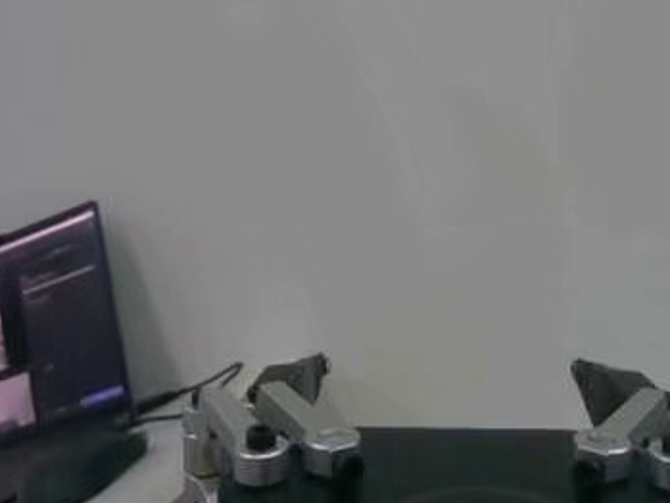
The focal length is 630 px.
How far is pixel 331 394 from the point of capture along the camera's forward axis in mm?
753

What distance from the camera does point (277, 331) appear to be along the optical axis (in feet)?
2.512

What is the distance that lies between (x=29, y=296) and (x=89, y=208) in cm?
13.2

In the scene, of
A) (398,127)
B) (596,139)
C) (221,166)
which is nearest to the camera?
(596,139)

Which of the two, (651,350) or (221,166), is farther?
(221,166)

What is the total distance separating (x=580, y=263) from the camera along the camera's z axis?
0.645 metres

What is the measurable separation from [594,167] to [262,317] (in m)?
0.415

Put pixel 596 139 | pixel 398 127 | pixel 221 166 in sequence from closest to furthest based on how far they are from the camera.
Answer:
pixel 596 139
pixel 398 127
pixel 221 166

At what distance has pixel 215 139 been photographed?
2.504 feet

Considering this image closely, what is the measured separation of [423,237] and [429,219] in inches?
0.80

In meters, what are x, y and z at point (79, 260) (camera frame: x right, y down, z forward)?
(-0.298, 0.008, 0.800)

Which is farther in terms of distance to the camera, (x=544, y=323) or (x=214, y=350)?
(x=214, y=350)

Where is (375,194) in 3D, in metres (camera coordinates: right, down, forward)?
(0.047, -0.064, 0.708)

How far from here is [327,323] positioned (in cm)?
74.5

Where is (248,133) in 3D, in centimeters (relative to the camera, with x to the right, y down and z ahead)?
(-9.8, -13.8, 74.9)

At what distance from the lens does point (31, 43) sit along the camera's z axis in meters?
0.828

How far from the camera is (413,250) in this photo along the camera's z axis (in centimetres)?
70.2

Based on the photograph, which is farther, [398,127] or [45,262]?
[45,262]

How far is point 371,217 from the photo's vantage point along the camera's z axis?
71.3cm

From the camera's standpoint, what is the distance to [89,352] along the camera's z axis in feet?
2.580

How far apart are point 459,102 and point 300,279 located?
27.2 cm

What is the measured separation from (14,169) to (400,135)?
0.502 m

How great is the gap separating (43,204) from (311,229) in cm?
35.8
